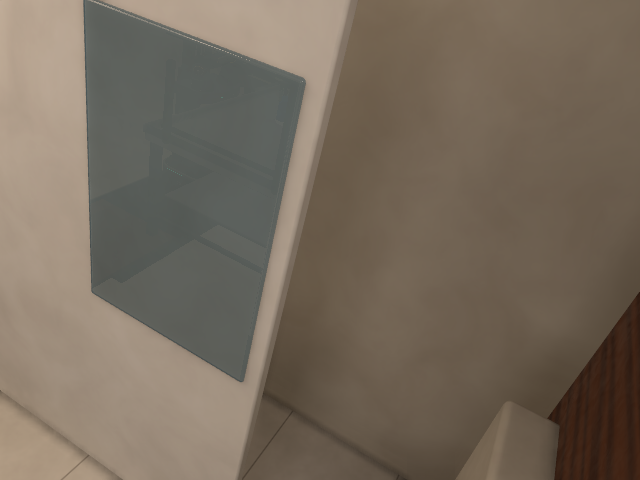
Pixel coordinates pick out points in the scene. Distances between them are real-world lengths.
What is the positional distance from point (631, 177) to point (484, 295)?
2.015 ft

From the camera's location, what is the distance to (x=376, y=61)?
5.483ft

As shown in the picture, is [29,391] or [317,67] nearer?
[317,67]

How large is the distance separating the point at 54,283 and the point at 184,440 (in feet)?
2.31

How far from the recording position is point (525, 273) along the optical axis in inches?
68.11

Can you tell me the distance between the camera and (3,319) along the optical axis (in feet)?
6.60

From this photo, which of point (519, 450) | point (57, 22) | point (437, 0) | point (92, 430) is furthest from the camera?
point (92, 430)

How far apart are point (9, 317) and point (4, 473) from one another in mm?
638

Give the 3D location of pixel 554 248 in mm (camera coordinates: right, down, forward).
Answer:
(769, 28, 1651)

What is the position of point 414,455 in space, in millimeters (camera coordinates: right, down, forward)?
(435, 993, 2319)

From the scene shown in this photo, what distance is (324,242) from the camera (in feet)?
6.78

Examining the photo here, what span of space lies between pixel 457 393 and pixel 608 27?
1413 mm

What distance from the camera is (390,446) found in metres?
2.37

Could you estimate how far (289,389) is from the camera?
2532 mm

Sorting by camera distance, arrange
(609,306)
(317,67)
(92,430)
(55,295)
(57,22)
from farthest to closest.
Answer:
(92,430)
(55,295)
(609,306)
(57,22)
(317,67)

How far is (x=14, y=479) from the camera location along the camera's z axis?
2015mm

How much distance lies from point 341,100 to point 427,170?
0.39 meters

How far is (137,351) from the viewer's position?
166.3 centimetres

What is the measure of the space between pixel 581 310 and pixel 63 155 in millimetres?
1699

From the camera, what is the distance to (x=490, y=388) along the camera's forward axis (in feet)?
6.51

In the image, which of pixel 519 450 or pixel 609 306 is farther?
pixel 609 306

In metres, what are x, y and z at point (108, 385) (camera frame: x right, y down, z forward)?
(-0.773, 0.532, 1.841)

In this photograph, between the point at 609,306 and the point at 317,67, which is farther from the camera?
the point at 609,306
